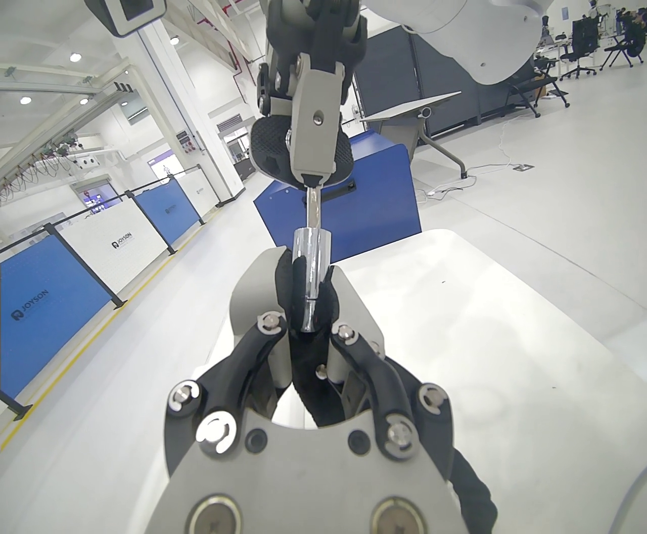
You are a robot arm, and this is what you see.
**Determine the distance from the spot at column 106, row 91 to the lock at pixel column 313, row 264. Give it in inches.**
261.3 inches

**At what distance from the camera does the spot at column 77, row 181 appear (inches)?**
179.0 inches

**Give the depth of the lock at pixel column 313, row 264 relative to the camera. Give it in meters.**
0.116 meters

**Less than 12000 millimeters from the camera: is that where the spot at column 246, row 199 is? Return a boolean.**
True

